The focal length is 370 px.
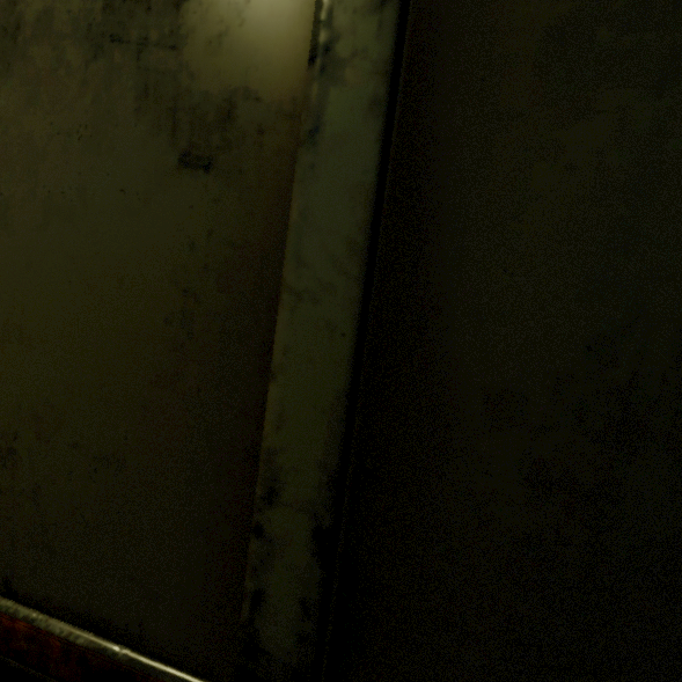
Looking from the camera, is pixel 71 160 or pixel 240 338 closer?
pixel 240 338

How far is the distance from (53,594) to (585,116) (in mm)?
1381

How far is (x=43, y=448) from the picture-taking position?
0.82 meters

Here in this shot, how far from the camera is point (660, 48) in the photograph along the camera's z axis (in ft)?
1.78

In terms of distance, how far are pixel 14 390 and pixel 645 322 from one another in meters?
1.23

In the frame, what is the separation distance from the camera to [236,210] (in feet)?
2.28

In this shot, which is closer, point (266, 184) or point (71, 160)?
point (266, 184)

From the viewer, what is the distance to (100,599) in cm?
79

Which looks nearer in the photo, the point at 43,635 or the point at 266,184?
the point at 266,184

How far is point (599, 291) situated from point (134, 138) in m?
0.90

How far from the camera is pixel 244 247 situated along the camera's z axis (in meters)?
0.69

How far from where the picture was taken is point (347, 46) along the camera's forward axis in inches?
22.1

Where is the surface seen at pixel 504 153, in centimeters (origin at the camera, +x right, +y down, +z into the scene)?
(26, -30, 59)

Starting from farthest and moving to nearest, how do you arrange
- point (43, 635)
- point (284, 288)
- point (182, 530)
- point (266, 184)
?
1. point (43, 635)
2. point (182, 530)
3. point (266, 184)
4. point (284, 288)

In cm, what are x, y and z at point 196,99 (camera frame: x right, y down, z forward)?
(-28, -48, 71)

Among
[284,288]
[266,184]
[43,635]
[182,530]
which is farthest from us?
[43,635]

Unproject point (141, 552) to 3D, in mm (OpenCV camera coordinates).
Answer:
(-413, 438, 766)

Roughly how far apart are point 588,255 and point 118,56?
3.19 ft

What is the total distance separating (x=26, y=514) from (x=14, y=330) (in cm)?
42

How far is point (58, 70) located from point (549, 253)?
1062 mm

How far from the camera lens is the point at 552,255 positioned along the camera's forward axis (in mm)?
583

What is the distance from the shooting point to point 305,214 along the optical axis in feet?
1.92

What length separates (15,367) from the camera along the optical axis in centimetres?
83
